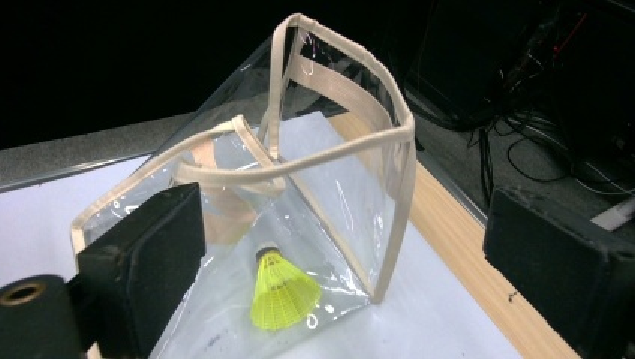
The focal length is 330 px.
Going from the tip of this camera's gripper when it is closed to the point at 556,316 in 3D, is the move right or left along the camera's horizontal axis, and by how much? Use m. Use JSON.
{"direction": "right", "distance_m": 0.043}

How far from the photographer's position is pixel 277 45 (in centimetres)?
28.3

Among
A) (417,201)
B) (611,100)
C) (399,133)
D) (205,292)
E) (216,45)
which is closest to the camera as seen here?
(399,133)

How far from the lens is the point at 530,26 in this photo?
138.1cm

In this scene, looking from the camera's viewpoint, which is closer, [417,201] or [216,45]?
[417,201]

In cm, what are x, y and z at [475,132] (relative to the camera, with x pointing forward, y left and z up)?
(158.0, -77.2, 22.8)

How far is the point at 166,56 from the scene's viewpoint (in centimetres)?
108.3

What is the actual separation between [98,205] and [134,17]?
2.909ft

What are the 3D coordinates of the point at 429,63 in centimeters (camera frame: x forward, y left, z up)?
(150.7, -52.1, 53.7)

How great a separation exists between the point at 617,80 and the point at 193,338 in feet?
5.644

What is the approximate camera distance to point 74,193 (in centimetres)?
37.2

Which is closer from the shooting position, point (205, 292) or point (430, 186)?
point (205, 292)

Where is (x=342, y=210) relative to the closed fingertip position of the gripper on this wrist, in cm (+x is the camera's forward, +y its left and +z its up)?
(28.1, -2.2, -3.1)

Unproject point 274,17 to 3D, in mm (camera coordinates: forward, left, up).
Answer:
(1087, 141, 544)

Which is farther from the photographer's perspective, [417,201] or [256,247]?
[417,201]

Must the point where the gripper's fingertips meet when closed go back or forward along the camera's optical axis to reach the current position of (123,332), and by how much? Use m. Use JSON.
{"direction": "back", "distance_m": 0.053}

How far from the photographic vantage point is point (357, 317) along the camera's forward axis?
0.313 metres

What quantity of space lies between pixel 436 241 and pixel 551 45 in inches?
61.20

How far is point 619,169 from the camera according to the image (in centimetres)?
143.7

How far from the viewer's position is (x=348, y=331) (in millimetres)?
304

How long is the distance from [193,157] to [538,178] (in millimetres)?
1521

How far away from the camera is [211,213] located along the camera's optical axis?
0.264m

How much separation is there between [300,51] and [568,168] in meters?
1.598

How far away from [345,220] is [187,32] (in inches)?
37.50

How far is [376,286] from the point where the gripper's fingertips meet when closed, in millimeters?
219

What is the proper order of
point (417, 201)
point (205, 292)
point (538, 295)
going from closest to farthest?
point (538, 295) → point (205, 292) → point (417, 201)

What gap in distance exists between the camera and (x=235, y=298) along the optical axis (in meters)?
0.313
